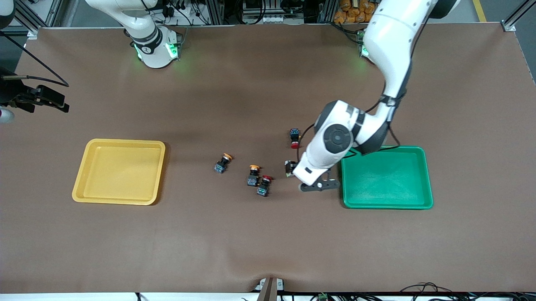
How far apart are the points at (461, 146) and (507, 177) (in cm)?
19.6
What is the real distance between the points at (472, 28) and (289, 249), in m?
1.385
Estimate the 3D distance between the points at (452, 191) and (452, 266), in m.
0.275
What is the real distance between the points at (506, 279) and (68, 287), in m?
1.527
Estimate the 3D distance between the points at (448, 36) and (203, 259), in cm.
149.7
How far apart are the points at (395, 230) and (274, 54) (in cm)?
91.0
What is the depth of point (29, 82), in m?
1.253
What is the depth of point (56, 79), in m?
1.273
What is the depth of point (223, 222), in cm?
103.2
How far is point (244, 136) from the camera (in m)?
1.155
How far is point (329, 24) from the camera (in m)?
1.354
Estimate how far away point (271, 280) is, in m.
0.946
